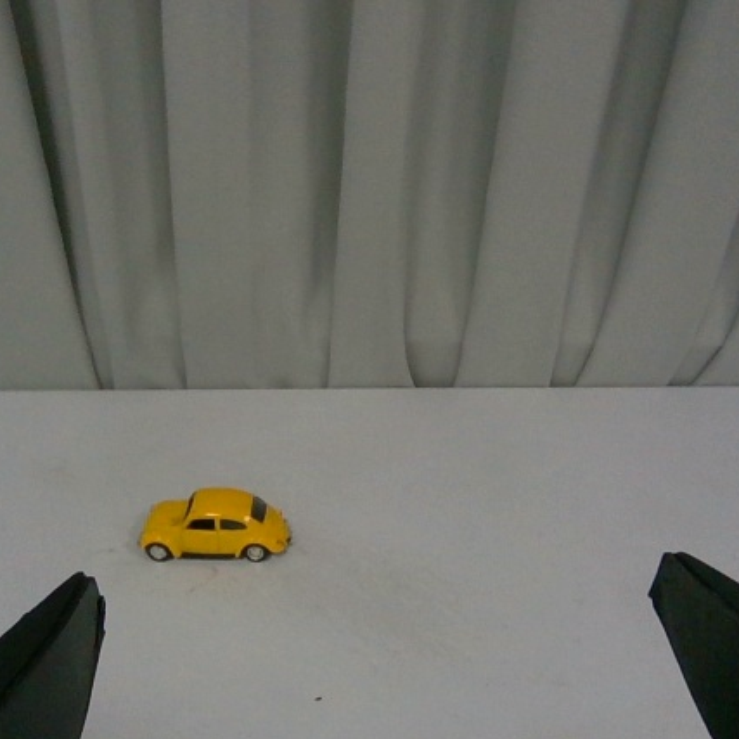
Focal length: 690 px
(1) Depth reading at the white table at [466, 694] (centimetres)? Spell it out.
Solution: Thirty-nine centimetres
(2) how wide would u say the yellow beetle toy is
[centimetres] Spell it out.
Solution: Five centimetres
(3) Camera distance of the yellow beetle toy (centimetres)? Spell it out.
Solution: Forty-six centimetres
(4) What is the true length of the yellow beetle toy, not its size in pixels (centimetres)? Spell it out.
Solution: Ten centimetres
